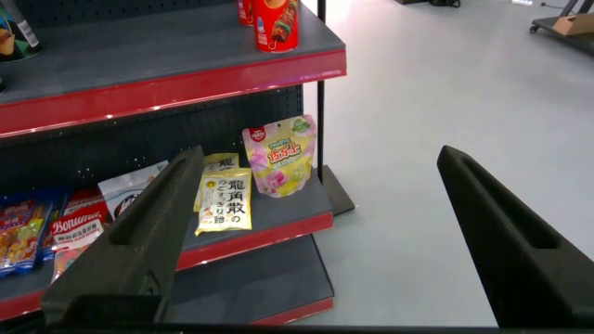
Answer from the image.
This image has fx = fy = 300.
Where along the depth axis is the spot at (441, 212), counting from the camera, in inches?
about 59.2 inches

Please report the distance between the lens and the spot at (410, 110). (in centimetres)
about 208.5 centimetres

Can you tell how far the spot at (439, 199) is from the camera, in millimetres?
about 1559 millimetres

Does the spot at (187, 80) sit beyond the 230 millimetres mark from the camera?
yes

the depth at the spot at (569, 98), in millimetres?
about 2164 millimetres

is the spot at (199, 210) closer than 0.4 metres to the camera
no

